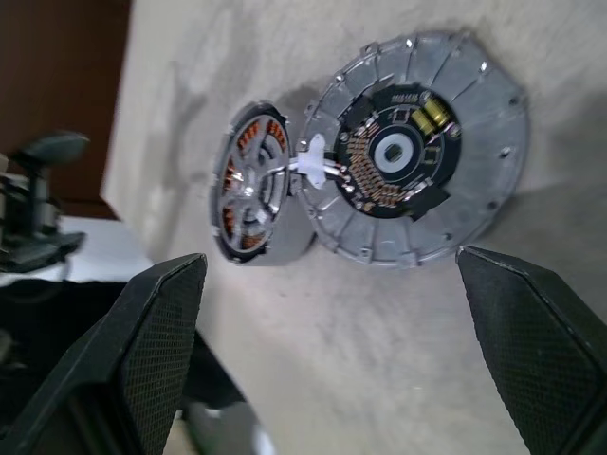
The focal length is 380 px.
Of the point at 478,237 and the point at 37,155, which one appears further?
the point at 37,155

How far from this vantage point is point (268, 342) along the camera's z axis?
24.1 cm

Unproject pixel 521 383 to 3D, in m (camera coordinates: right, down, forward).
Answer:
(0.045, 0.031, 0.074)

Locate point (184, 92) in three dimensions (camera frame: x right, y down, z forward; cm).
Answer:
(-11.6, -13.8, 37.7)

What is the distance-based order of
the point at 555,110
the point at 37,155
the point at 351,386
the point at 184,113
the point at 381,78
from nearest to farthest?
the point at 555,110
the point at 381,78
the point at 351,386
the point at 37,155
the point at 184,113

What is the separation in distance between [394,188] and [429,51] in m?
0.050

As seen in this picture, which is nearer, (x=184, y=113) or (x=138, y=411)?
(x=138, y=411)

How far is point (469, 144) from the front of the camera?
0.409ft

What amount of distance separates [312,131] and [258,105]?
0.052 metres

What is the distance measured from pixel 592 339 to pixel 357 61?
0.430 ft

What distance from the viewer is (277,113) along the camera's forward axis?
0.187m

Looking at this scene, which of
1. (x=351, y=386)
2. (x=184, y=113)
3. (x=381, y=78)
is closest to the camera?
(x=381, y=78)

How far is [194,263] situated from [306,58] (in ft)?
0.558

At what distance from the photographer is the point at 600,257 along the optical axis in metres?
0.105

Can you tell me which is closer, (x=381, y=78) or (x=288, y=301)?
(x=381, y=78)

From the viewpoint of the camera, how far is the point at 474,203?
0.123m

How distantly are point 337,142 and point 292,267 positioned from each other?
0.089 metres

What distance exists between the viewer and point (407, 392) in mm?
158

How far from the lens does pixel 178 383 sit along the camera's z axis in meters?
0.080

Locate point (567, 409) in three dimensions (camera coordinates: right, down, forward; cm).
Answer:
(4.5, 3.0, 6.2)

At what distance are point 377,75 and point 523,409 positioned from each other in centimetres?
12.2

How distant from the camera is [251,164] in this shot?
0.208 metres

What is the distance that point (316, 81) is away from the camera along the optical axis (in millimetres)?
209
